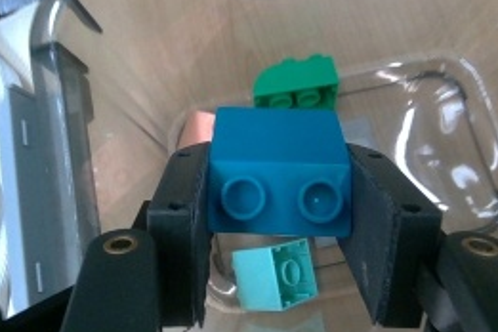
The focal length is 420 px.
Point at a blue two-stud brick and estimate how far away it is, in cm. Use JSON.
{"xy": [279, 182], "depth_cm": 9.6}
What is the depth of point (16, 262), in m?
0.138
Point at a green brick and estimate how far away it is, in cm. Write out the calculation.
Position in the image: (298, 86)
Edges: (257, 79), (339, 82)
Apparent size = sqrt((339 - 257)**2 + (82 - 79)**2) = 82 px
Physical size ~ 4.5 cm
Depth = focal length * physical size / apparent size = 420 * 4.5 / 82 = 23.0 cm
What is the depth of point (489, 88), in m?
0.256
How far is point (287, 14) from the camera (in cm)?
27.8
